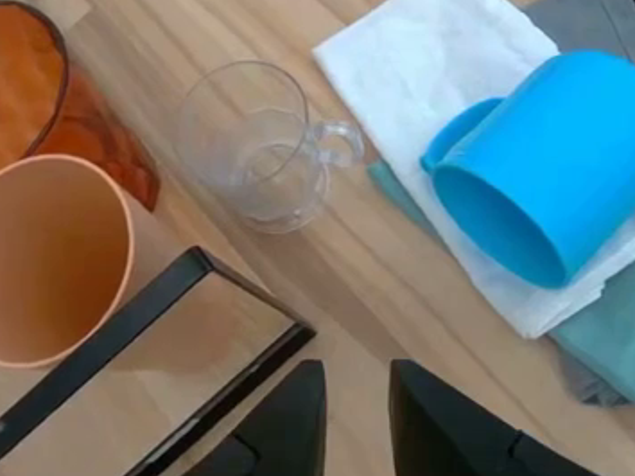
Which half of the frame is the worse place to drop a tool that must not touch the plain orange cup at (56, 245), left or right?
Left.
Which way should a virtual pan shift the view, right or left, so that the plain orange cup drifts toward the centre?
Left.
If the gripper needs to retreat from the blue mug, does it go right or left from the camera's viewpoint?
Left.
